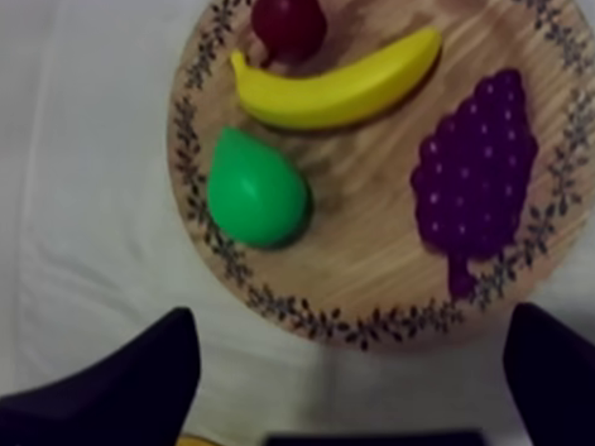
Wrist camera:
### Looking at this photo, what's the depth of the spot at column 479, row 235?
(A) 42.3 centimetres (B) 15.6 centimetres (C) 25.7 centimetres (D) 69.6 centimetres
C

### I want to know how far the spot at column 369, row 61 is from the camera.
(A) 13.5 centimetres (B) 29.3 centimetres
B

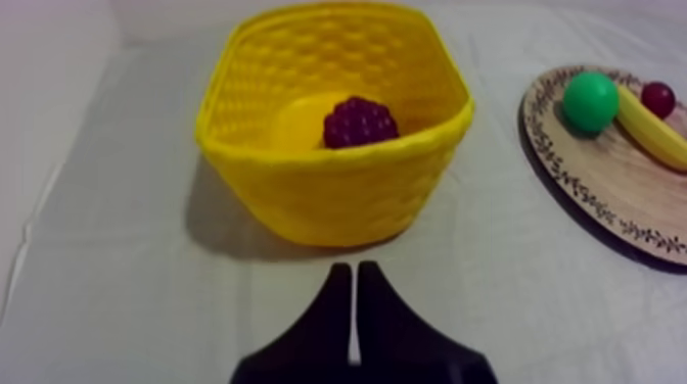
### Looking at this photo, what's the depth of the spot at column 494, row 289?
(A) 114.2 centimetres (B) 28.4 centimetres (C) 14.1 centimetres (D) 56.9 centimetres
B

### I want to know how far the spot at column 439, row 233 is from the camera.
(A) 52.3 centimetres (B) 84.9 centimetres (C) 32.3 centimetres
C

